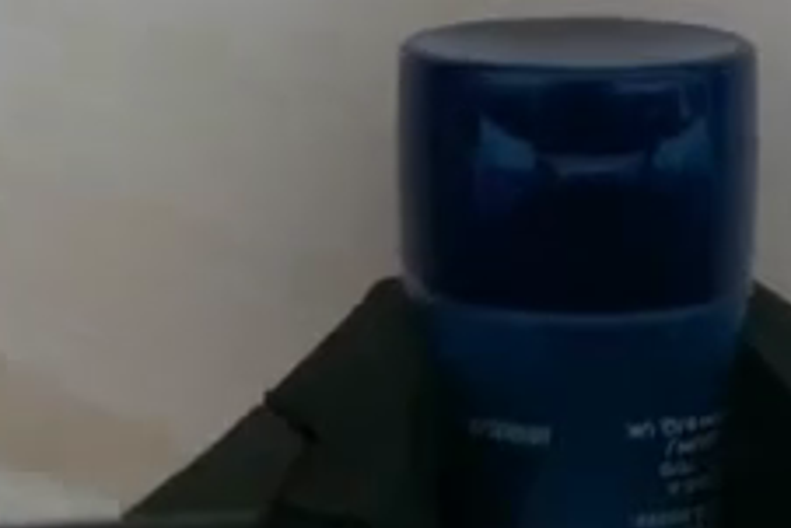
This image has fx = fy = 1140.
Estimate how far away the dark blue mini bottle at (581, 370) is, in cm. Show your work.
Real size ≈ 2.2 cm
Endpoints: (435, 370), (729, 370)
Apparent size = 729 - 435 = 294 px
Depth = focal length × real size / apparent size = 1140 × 2.2 / 294 = 8.5 cm
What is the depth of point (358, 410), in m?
0.07
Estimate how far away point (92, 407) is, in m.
0.11
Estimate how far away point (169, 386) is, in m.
0.11
